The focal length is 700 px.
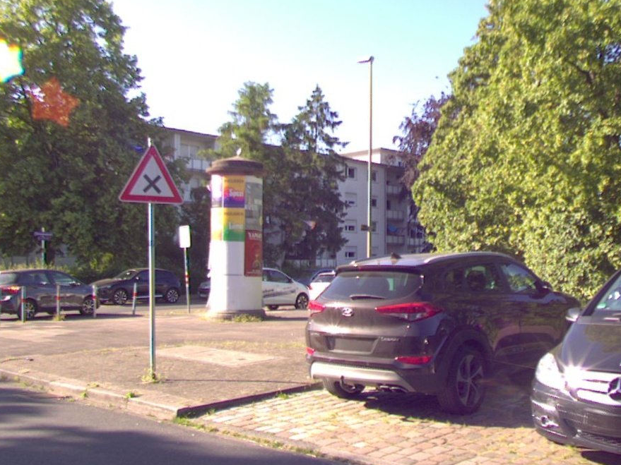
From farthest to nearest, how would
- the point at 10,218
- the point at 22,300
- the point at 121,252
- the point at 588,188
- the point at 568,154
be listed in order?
the point at 121,252, the point at 10,218, the point at 22,300, the point at 568,154, the point at 588,188

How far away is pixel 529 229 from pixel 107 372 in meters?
8.15

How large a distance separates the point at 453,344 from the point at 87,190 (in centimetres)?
3315

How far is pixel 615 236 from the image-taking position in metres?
11.9

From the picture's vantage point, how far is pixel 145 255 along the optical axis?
125 feet

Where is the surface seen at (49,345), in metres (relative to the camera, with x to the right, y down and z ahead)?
(-4.76, 2.03, 13.35)

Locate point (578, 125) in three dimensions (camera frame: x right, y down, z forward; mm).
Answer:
(5050, -1958, 12959)

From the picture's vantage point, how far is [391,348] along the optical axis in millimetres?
6674

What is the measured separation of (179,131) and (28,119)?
62.8ft

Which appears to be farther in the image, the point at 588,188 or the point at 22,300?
the point at 22,300

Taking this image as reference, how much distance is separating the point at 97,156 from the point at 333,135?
88.0 ft

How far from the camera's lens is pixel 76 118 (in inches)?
1435

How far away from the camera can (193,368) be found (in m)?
9.86

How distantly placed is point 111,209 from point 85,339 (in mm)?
22545

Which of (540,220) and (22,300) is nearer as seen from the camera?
(540,220)

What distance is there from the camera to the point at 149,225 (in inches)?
1527

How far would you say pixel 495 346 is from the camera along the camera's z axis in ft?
24.5

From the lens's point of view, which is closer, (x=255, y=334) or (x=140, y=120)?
(x=255, y=334)

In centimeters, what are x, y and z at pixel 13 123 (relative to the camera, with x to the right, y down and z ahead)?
(-1634, -583, 4088)

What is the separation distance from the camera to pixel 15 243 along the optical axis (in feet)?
116

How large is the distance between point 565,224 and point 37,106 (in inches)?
1294

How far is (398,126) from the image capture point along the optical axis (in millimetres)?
70027

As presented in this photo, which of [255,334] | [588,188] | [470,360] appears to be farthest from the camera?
[255,334]
